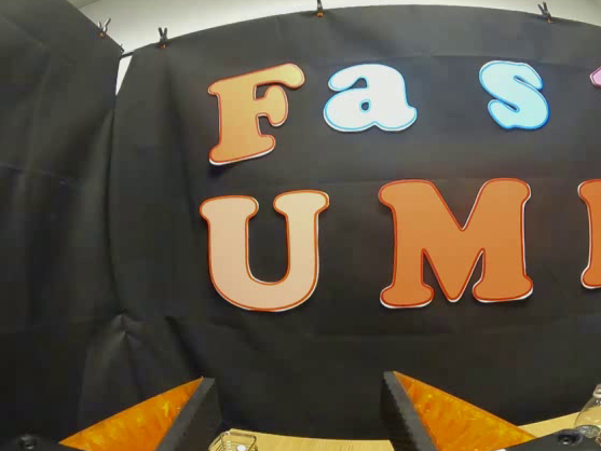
- farther from camera: the spot at pixel (185, 36) than the spot at pixel (78, 90)?
- yes
- Give the depth of the spot at pixel (269, 343) relative to the camera. Report lengths in mm.
- ~790 mm
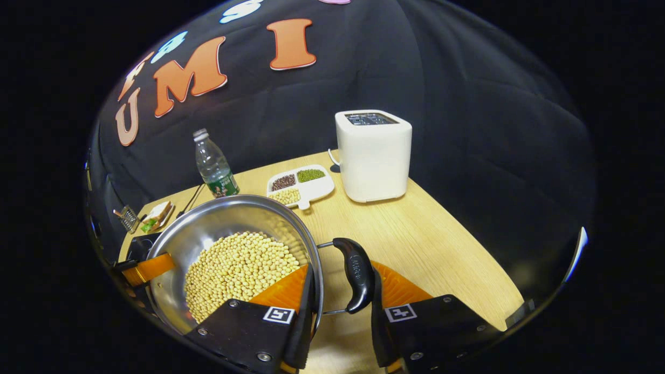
- farther from camera: the spot at pixel (348, 215) than the spot at pixel (297, 253)?
- yes
- Give the depth of the spot at pixel (198, 167) relative to the camera. Report lengths in mm.
- ~257 mm
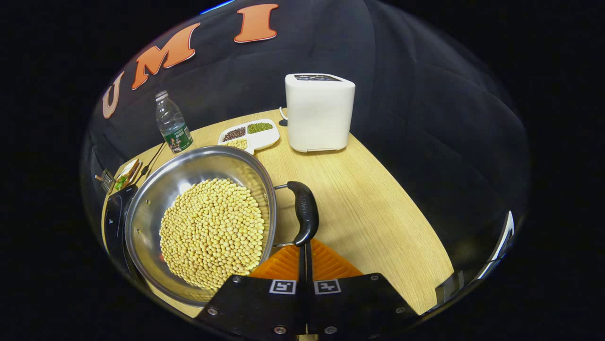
- farther from camera: the spot at pixel (396, 153) than the spot at pixel (213, 151)?
- yes
- Give the depth of the spot at pixel (382, 173) relative to the camera. Report lengths in mm.
- ~246 mm
